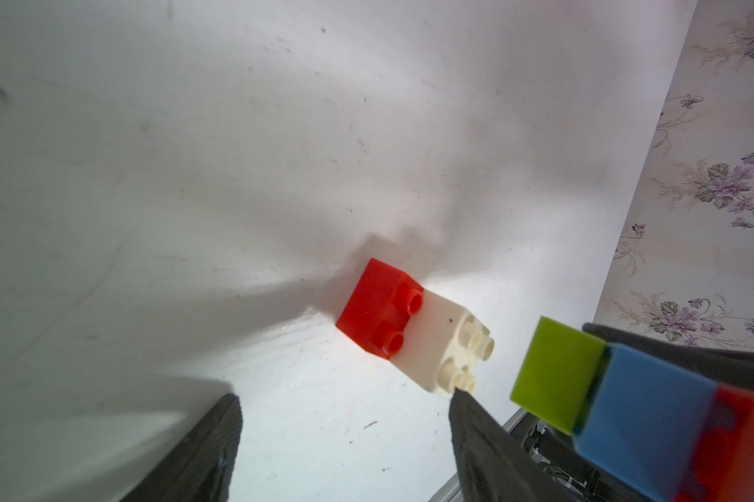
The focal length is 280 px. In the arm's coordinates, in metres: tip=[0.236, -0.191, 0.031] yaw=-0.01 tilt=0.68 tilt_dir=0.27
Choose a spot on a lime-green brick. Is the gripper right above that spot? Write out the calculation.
Lime-green brick: at (565, 352)
Going straight down, the gripper lands at: (311, 366)
Offset right in the picture ≈ 0.062 m
Offset up in the picture ≈ 0.015 m
Picture right, in the arm's axes = (cos(yaw), sin(yaw)) = (cos(-0.01), sin(-0.01)) = (1.000, -0.010)
Picture up, in the arm's axes = (-sin(yaw), cos(yaw)) = (0.010, 1.000)
Move = offset right × picture right + offset up × picture up = 0.062 × (1.000, -0.010) + 0.015 × (0.010, 1.000) = (0.062, 0.014) m
Goal = tip + move = (0.236, -0.191) + (0.062, 0.014) = (0.298, -0.177) m
Distance to move = √(0.062² + 0.014²) = 0.064 m
Lined up (within 0.02 m)? 0.064 ≥ 0.02, so no
